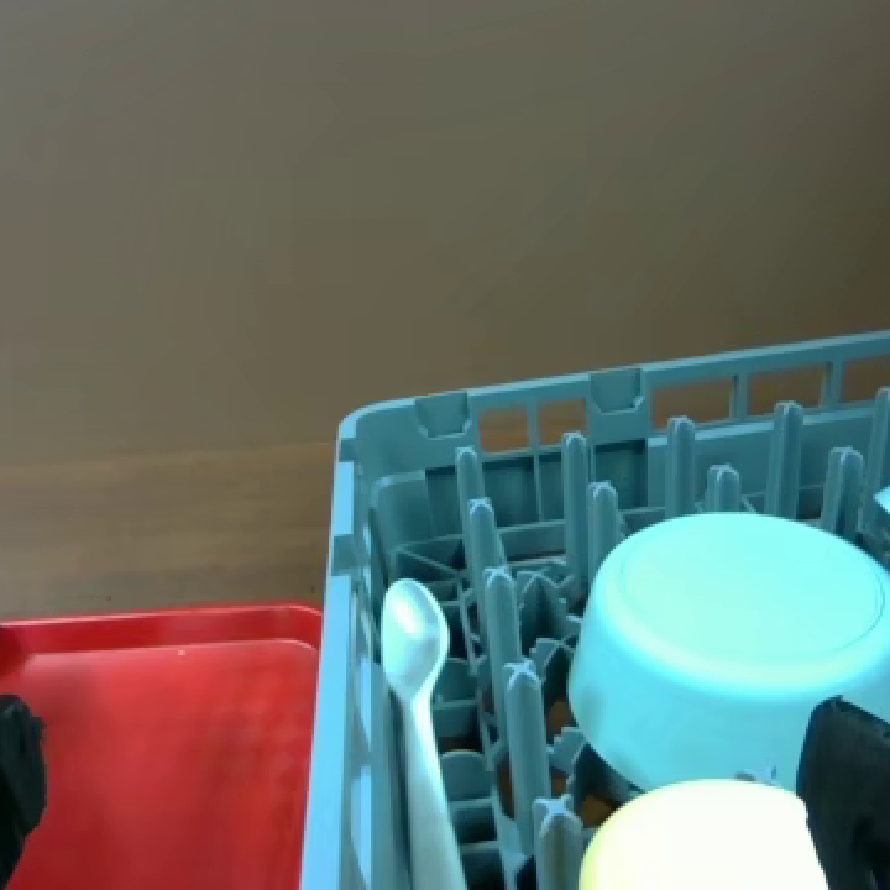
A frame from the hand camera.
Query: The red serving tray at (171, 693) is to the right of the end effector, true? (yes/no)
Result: no
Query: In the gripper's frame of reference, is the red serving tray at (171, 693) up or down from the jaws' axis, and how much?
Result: down 0.205 meters
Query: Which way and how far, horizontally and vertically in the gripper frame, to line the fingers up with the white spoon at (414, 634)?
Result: left 0.004 meters / down 0.133 meters
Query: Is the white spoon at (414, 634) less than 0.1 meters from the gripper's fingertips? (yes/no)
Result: no
